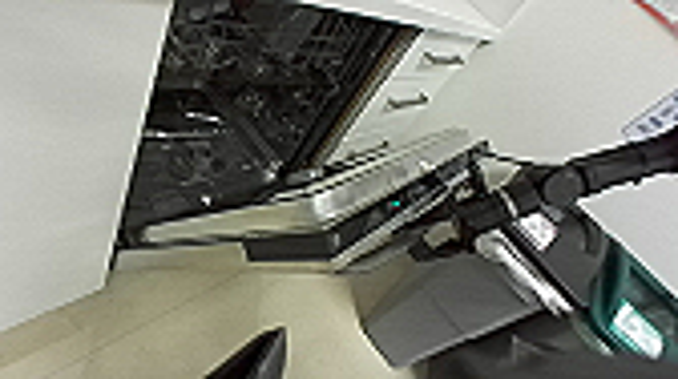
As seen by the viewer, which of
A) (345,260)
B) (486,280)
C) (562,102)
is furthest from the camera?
(562,102)

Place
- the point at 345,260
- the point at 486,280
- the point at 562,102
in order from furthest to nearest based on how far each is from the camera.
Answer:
the point at 562,102 → the point at 486,280 → the point at 345,260

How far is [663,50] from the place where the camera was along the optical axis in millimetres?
1010

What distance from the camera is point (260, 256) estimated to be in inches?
19.70

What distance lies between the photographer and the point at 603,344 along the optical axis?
2.433 ft

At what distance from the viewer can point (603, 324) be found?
753 millimetres

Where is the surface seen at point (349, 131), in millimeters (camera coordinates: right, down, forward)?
(31, -175, 1098)

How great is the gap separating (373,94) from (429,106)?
50.4cm

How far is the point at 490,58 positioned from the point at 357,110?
0.580m

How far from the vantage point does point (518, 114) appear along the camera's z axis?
1262 mm

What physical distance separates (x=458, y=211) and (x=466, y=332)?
1.789 feet

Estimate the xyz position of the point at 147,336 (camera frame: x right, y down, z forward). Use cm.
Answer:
(-48.4, 37.4, 92.6)

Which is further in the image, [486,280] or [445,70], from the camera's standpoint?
[445,70]

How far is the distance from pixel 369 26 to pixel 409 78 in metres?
0.266

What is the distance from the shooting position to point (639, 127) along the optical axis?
3.559 feet

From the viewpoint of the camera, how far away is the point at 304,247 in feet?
1.487

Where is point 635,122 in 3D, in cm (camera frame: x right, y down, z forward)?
(88.2, -19.7, 108.6)

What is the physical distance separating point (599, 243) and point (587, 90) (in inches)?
19.42

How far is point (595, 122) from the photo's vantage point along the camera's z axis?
1.145m

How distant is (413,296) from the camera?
1.135 m

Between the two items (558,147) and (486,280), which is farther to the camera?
(558,147)

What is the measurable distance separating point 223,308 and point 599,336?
93.2 cm
